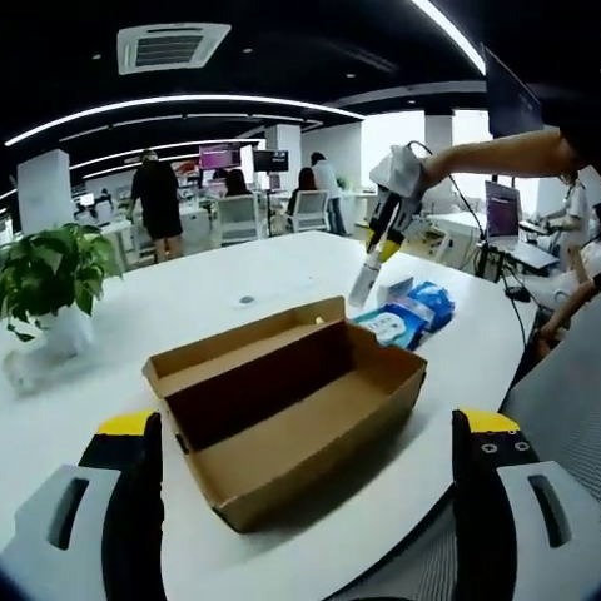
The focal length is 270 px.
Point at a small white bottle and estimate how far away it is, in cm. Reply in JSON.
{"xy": [369, 269], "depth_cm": 46.9}
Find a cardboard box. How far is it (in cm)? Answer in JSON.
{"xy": [276, 400], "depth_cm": 36.2}
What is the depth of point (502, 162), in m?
0.293
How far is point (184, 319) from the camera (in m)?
0.590
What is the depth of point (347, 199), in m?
4.299
